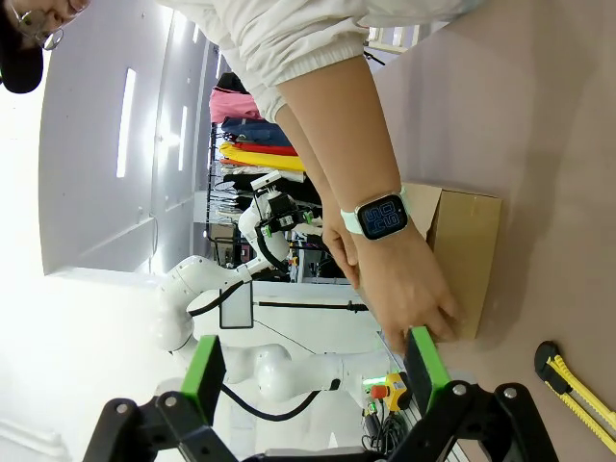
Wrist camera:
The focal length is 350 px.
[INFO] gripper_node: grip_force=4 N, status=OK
Prompt: How far away does the box near (465, 260) sit from the point where this was shot? Round it.
Response: 0.4 meters.

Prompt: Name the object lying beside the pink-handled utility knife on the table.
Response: The knife is yellow and black, not pink.

Prompt: So how much further back is point (187, 82) than point (317, 294), then? Round it.
Response: 2.8 meters.

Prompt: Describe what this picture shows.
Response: In a sideways view past a black and green gripper, a person wearing a smartwatch handles a cardboard box on a table, with a white robot arm and a rack of clothes behind.

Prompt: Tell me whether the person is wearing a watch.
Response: Yes, there is a smartwatch on the person's wrist.

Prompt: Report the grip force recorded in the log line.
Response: The recorded grip force is 4 N.

